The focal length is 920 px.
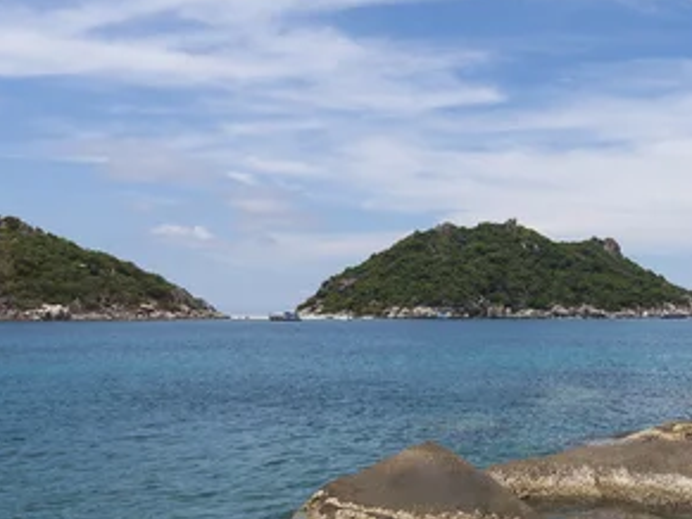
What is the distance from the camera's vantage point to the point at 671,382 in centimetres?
6147

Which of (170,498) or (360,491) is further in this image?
(170,498)

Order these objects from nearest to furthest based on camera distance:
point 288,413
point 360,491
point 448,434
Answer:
point 360,491 → point 448,434 → point 288,413

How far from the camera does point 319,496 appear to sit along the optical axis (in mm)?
22173

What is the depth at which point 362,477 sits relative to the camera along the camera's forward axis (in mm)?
22047

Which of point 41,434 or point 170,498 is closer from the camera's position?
point 170,498

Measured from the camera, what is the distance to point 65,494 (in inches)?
1079

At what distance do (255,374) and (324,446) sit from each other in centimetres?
3888

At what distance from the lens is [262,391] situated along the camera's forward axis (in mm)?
58778

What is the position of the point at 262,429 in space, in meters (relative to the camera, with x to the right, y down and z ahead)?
(-3.47, 7.35, 40.39)

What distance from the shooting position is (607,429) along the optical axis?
3825 centimetres

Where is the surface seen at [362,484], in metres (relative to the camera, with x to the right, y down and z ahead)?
(0.42, 5.28, 21.64)

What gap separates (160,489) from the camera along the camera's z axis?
27.8m

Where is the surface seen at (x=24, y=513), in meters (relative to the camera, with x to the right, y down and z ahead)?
(-8.14, 6.55, 25.05)

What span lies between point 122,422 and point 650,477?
89.4ft

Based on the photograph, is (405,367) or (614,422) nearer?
(614,422)

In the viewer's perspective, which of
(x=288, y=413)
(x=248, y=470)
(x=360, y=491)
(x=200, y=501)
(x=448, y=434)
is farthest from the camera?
(x=288, y=413)

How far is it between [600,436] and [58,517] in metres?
20.7

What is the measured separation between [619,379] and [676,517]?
42864 mm

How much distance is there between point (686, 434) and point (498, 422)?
1222 centimetres

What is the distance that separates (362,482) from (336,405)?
28195 millimetres

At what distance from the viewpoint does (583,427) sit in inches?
1546

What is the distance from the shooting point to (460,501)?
20307 millimetres
